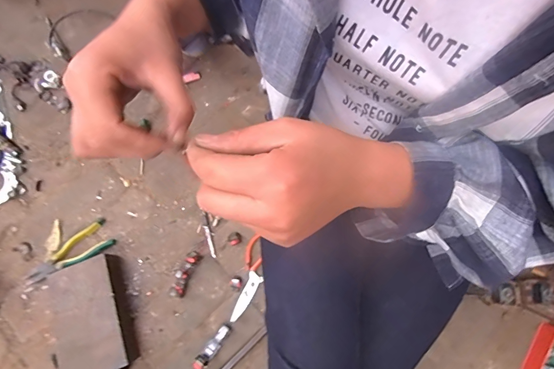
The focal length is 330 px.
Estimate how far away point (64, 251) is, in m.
0.696
